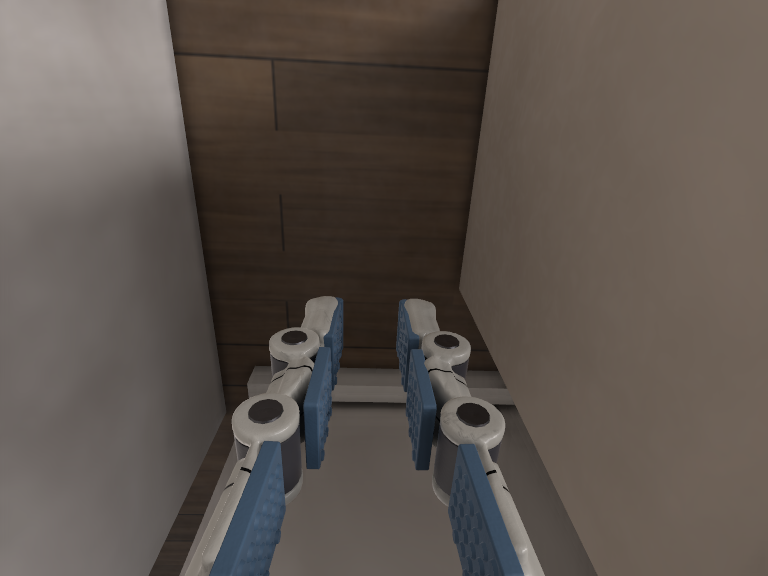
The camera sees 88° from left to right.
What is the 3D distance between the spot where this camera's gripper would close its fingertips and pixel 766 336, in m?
0.256

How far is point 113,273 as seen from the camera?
2.118 ft

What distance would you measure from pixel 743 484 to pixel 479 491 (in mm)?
286

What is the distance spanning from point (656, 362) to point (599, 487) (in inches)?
6.21

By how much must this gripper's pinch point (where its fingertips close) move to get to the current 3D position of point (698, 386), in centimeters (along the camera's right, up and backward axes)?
(23.2, -5.0, -15.0)

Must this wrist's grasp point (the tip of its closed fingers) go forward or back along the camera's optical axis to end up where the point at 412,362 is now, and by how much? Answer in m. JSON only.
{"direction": "back", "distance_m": 0.023}

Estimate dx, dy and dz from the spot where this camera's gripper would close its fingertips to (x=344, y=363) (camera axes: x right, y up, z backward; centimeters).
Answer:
(-10.9, -19.5, -100.7)

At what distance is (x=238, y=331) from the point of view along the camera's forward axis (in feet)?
3.581

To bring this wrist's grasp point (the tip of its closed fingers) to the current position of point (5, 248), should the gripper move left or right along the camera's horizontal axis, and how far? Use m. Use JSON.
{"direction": "left", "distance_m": 0.423}

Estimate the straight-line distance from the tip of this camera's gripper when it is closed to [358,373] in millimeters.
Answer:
1018

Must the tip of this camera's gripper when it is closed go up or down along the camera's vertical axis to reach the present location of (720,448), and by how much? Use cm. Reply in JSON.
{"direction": "down", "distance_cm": 8.7}

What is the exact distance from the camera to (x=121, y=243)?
664mm

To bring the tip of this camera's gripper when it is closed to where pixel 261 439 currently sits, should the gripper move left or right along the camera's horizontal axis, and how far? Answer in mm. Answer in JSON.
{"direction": "left", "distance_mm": 21}

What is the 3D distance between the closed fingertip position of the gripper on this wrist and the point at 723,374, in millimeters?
269

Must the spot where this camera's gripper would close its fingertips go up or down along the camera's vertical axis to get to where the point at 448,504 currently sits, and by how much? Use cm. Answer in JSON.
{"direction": "down", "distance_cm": 3.1}

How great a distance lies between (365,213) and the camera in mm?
967

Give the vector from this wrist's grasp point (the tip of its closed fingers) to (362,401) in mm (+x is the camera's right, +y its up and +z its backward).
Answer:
(-55, -292, -964)

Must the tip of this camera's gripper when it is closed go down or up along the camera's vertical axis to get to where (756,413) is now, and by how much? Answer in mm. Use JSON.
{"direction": "down", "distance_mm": 56}

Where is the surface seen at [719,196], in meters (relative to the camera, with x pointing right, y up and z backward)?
(0.232, 0.063, -0.275)

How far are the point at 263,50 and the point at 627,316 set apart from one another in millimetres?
833
